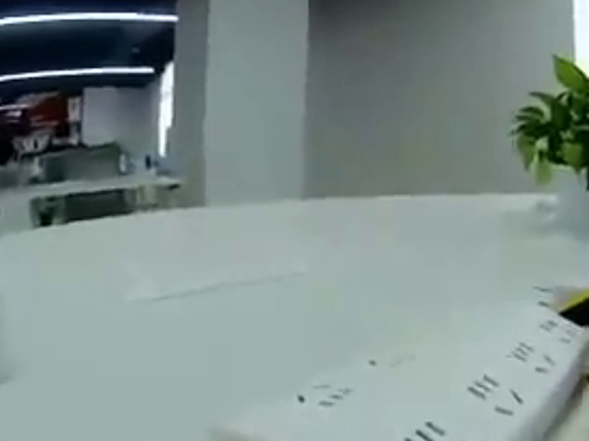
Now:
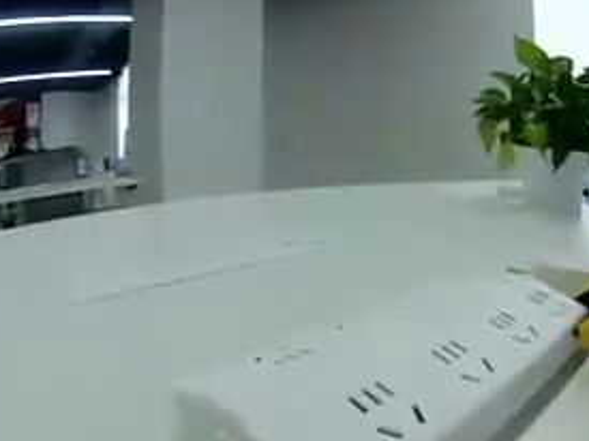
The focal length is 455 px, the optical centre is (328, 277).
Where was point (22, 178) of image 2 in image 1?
[63, 173]
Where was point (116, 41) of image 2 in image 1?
[160, 40]
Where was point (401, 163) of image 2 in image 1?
[440, 173]
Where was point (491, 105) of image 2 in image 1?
[530, 123]
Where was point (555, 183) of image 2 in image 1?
[588, 201]
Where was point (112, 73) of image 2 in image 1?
[155, 71]
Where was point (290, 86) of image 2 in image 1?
[332, 92]
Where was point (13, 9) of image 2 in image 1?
[57, 5]
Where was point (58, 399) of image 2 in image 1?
[129, 390]
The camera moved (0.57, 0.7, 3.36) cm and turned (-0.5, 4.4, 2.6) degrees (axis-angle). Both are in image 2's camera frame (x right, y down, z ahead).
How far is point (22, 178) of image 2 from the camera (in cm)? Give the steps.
In image 1: (63, 173)
Lens distortion: too large to triangulate
Estimated depth ≈ 226.8 cm
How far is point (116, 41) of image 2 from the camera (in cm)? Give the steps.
In image 1: (160, 40)
Lens distortion: too large to triangulate
Estimated depth ≈ 432.6 cm
